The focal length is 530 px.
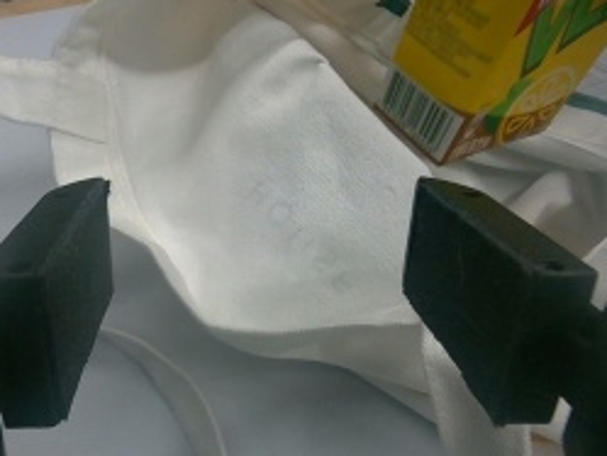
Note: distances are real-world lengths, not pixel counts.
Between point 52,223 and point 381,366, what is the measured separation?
13.1cm

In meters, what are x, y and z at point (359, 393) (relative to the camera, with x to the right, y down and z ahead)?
(0.022, 0.068, 0.222)

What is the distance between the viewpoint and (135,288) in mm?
231

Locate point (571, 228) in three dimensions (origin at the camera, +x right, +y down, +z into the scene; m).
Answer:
(0.121, 0.000, 0.261)

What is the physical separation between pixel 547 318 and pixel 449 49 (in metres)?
0.137

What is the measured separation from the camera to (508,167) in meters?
0.289

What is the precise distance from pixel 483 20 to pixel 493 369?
0.133 m

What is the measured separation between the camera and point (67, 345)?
0.076 metres

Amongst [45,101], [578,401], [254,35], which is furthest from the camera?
[254,35]

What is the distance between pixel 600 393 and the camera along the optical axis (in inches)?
2.98

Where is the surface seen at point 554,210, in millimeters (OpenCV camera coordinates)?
(113, -8, 261)

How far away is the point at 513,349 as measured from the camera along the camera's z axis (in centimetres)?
8.3

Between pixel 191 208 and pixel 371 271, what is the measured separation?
7.1 cm

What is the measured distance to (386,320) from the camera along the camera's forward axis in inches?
6.02

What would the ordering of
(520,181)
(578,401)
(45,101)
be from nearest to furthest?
(578,401) → (45,101) → (520,181)

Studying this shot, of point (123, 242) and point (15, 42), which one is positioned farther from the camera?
point (15, 42)

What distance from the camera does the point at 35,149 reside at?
275 mm

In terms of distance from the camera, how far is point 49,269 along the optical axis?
69 millimetres

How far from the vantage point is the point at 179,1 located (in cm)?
22.6

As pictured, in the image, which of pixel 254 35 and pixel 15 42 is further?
pixel 15 42

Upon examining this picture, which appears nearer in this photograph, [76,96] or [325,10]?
[76,96]

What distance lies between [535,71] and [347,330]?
0.118 metres

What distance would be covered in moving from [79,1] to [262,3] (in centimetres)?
24.8
